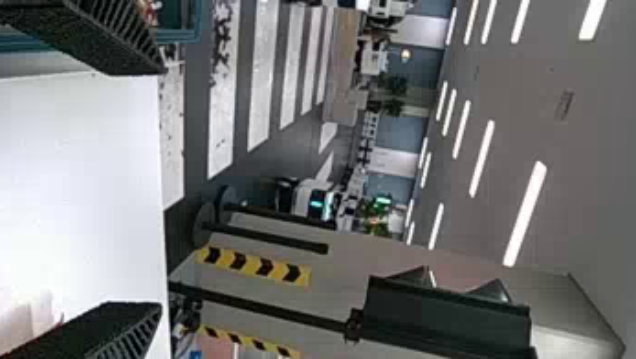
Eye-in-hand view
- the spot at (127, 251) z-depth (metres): 0.64
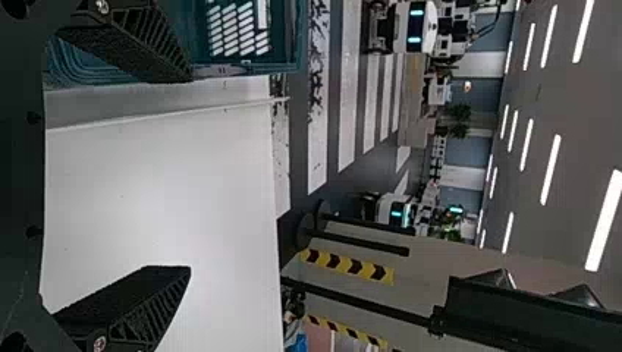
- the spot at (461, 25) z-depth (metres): 8.29
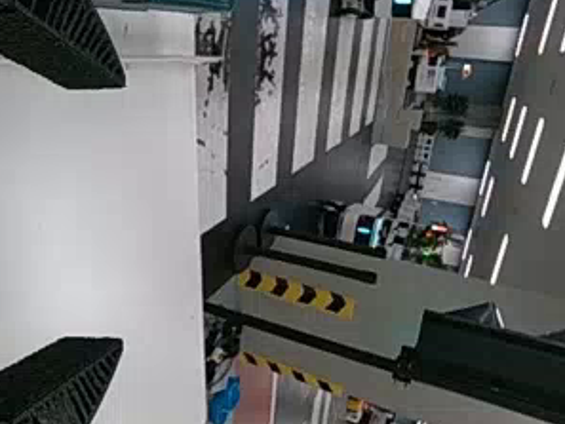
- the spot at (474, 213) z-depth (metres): 14.35
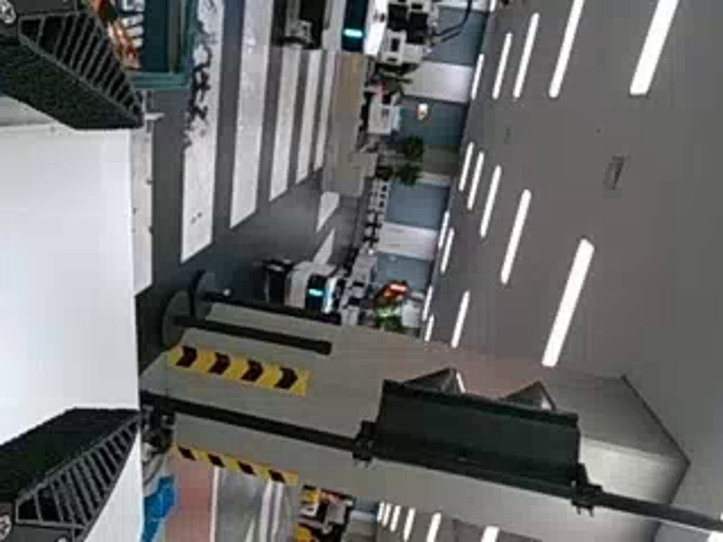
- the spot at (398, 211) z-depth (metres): 15.52
